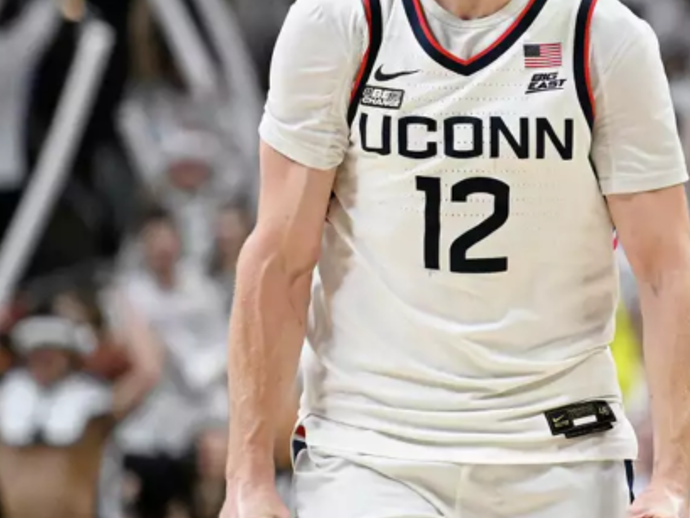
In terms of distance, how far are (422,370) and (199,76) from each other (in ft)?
52.3

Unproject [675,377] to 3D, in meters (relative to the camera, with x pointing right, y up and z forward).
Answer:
(0.63, -0.22, 8.60)

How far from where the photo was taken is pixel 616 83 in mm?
8596

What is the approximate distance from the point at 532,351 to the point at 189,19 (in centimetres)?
1798

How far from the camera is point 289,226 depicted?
28.2ft

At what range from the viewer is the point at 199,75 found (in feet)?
79.9

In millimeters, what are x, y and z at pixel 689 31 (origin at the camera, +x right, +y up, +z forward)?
(2100, 1390, 27736)

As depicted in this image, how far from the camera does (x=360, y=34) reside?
8620 millimetres

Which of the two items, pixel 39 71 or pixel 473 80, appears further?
pixel 39 71

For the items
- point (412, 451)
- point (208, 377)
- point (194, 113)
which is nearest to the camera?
point (412, 451)

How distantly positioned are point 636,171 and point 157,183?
1556 cm

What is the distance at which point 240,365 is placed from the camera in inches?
337

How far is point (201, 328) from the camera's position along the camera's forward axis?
2126 cm

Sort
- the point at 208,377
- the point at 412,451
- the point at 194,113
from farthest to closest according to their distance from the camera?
the point at 194,113 > the point at 208,377 > the point at 412,451

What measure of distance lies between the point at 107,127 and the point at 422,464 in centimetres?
1711

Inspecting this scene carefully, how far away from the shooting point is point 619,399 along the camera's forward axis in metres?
8.91

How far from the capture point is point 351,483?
8491mm

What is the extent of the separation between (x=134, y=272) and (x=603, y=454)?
529 inches

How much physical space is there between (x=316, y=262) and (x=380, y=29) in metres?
0.48

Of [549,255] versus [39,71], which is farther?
[39,71]

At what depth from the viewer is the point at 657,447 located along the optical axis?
8.69 metres

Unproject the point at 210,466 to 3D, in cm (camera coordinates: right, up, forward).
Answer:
(-52, -80, 1763)
